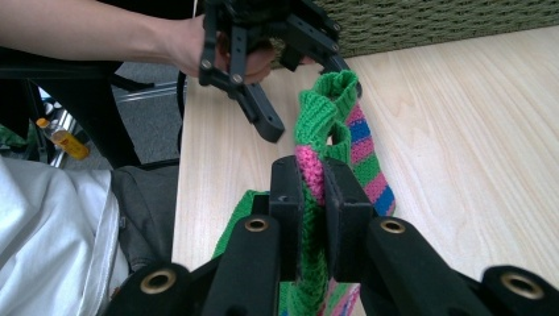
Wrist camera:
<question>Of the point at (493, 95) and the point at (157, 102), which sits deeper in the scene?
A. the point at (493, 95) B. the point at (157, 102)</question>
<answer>B.</answer>
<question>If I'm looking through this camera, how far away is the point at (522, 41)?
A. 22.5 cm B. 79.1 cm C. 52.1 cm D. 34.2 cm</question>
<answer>D.</answer>
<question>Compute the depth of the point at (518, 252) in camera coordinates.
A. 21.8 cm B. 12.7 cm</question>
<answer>A.</answer>
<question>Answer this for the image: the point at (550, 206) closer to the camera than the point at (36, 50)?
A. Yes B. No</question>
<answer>A.</answer>
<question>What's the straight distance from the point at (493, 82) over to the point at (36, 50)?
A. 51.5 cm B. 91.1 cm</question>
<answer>A.</answer>
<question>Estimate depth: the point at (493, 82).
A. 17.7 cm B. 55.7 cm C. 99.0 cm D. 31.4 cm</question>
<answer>D.</answer>
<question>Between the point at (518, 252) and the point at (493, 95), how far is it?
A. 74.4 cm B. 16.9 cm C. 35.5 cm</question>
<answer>B.</answer>
